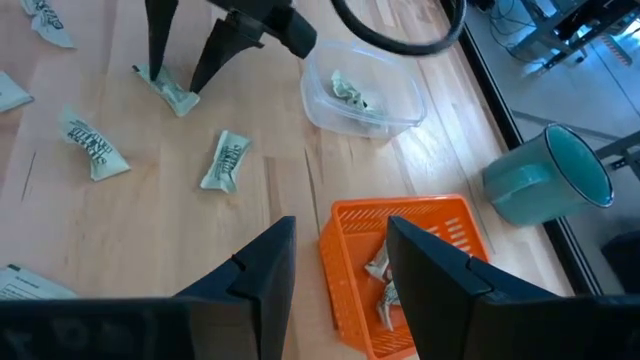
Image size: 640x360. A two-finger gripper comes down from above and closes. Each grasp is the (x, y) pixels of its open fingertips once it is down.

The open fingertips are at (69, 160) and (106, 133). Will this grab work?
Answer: Yes

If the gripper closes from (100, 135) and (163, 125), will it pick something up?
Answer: No

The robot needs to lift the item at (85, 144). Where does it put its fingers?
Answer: [[57, 157], [124, 135]]

